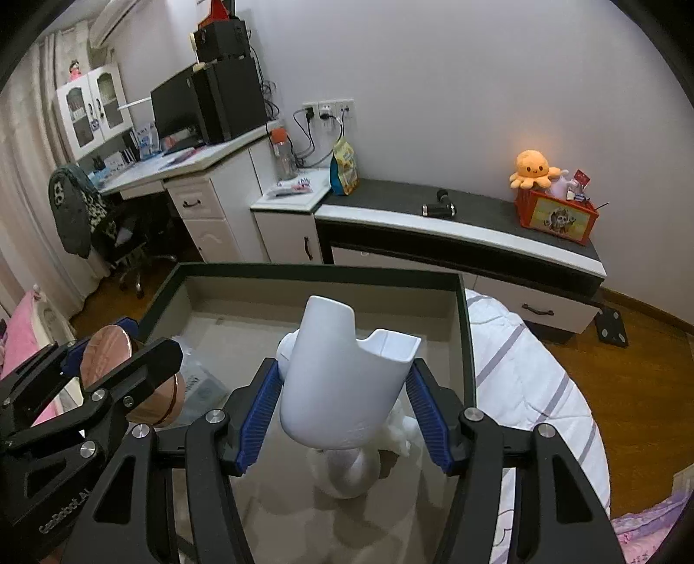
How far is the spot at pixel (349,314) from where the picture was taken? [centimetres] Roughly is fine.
About 9 centimetres

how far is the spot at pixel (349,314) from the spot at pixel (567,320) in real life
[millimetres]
About 1177 millimetres

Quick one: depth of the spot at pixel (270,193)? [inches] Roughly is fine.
About 41 inches

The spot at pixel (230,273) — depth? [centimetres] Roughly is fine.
About 24 centimetres

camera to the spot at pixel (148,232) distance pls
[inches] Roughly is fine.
About 52 inches

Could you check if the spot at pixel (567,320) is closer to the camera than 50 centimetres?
No

